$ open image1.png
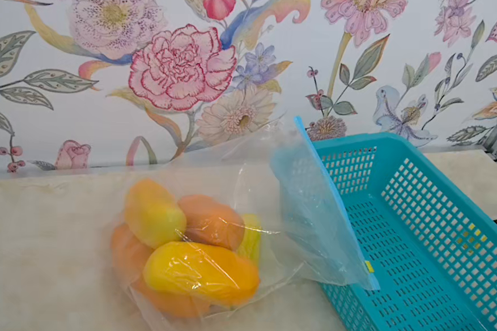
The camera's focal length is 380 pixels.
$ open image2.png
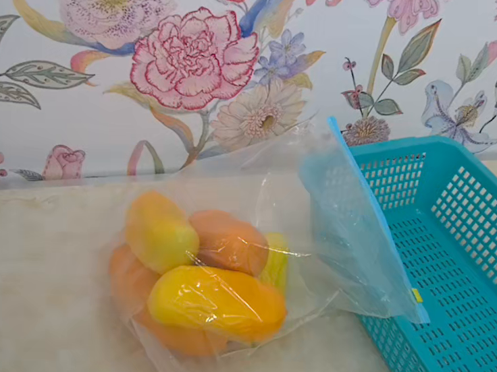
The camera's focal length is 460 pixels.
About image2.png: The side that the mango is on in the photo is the left.
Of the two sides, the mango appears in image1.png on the left.
